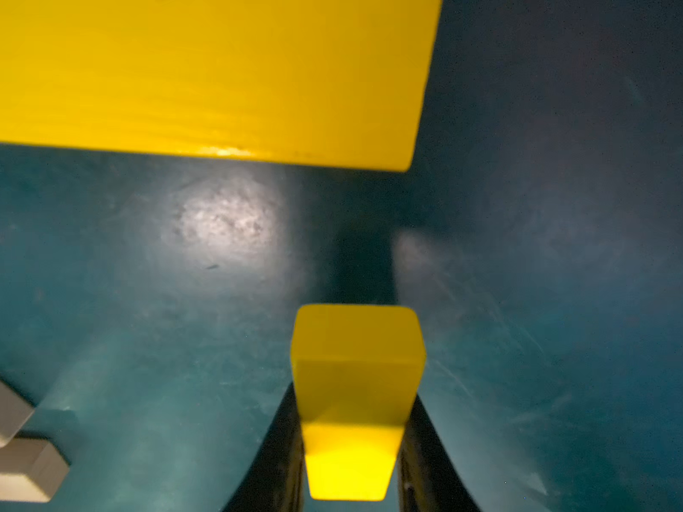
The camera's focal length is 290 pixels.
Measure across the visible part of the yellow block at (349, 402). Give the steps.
Actual size ≈ 2.9 cm
Edges: (297, 401), (412, 404)
Size in pixels = √((412 - 297)² + (404 - 401)²) = 115 px
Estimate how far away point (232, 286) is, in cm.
9.2
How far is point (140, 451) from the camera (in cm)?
14.6
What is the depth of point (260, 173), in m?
0.07
